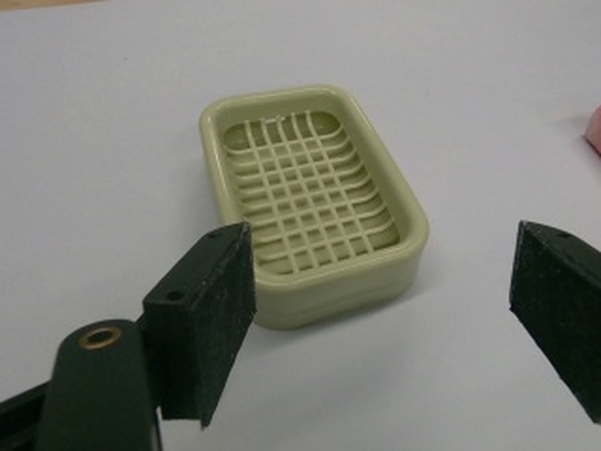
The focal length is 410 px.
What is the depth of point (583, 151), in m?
0.263
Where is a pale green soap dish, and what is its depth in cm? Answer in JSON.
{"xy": [307, 177], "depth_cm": 21.5}
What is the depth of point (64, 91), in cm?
25.7
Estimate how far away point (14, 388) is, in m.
0.150
